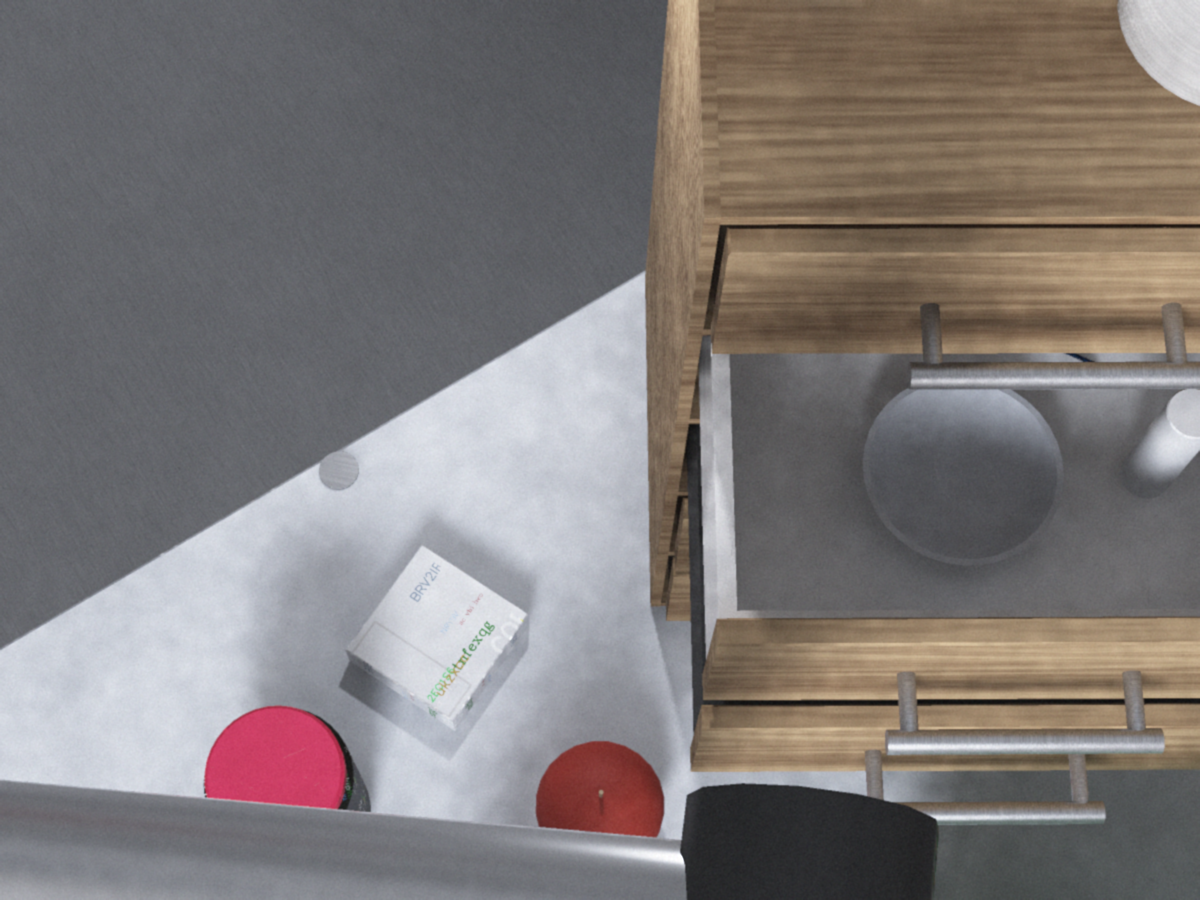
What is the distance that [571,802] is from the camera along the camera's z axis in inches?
47.99

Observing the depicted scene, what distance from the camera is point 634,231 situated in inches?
85.61

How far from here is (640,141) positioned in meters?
2.209

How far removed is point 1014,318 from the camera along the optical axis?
2.849 feet

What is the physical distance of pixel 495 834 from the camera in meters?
0.640

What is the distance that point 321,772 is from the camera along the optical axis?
1154mm

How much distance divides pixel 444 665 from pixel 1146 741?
503mm

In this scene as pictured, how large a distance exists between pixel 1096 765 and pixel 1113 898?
0.823 ft

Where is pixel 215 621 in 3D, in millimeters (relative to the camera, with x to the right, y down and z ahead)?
(-240, 107, 1321)

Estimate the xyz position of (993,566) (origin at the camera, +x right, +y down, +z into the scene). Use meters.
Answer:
(0.183, 0.054, 0.986)

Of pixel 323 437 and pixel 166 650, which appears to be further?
pixel 323 437

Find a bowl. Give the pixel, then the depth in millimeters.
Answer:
(963, 473), 997 millimeters

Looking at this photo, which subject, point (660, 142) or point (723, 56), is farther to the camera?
point (660, 142)

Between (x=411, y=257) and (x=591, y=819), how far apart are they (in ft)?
3.436

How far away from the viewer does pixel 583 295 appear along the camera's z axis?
2150 millimetres

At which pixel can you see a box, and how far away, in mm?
(438,637), 1292 mm

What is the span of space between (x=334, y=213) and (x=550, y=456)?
0.885 m

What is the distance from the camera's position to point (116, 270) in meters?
2.152
